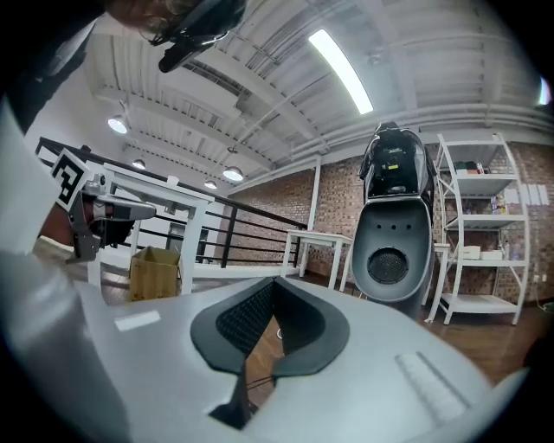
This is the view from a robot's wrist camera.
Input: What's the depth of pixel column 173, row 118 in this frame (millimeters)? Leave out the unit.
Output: 2589
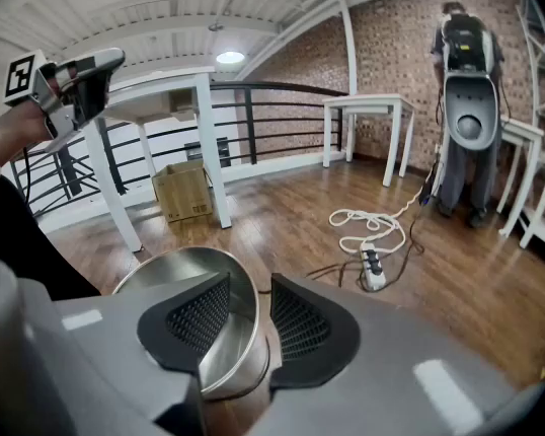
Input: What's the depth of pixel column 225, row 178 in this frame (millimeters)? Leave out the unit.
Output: 1570
